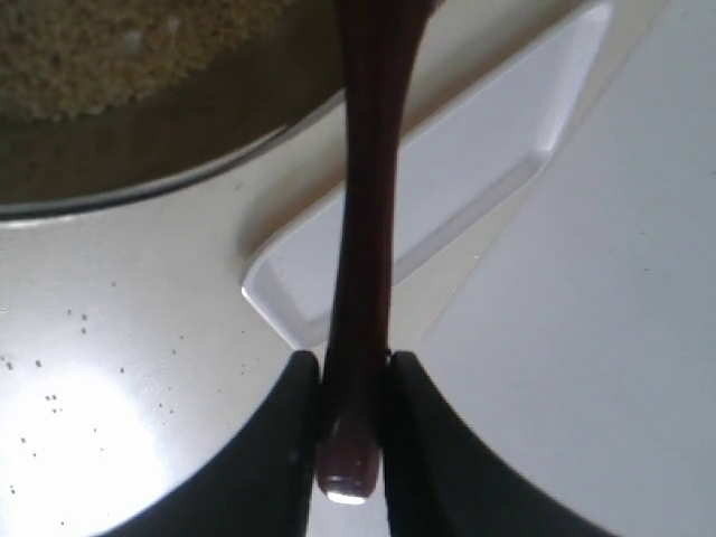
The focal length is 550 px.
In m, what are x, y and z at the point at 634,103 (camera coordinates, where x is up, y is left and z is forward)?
(0.113, -0.222, 0.444)

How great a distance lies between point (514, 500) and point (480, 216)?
402mm

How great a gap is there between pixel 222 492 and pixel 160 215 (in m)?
0.155

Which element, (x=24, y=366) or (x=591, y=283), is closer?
(x=24, y=366)

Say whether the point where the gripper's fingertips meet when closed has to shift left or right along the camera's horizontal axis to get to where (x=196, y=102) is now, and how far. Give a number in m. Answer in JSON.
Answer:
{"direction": "left", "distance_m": 0.029}

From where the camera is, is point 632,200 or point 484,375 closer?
point 632,200

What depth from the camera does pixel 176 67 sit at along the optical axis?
102 mm

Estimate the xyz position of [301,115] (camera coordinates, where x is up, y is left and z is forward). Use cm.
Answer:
(2.5, 1.0, 10.5)

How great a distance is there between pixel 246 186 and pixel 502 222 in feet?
1.282

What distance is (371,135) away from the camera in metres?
0.098

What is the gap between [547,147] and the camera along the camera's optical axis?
0.445m

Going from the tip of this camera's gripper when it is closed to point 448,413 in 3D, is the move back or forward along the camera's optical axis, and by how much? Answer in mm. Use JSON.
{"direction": "back", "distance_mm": 30}

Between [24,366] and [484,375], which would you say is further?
[484,375]

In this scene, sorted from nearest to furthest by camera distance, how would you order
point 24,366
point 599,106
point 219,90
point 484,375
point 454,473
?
point 454,473
point 219,90
point 24,366
point 599,106
point 484,375

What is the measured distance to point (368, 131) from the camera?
9.8 centimetres

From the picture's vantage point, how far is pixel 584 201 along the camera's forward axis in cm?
50.8

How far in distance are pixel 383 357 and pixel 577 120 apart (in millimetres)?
428

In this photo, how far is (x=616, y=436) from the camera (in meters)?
0.565

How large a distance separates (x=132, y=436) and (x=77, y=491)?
0.173 ft

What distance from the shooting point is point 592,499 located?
24.56 inches

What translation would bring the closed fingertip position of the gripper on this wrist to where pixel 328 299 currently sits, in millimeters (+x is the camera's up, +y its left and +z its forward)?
(-7, 19, 273)

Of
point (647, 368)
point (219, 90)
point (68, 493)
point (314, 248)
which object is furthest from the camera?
point (647, 368)

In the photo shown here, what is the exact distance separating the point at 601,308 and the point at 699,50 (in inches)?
9.45

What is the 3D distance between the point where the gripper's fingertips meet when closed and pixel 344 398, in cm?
1.6

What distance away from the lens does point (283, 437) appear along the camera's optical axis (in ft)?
0.268

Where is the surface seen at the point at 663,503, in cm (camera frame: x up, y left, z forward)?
(-25.5, -30.4, 54.8)

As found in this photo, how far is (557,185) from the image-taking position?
524 millimetres
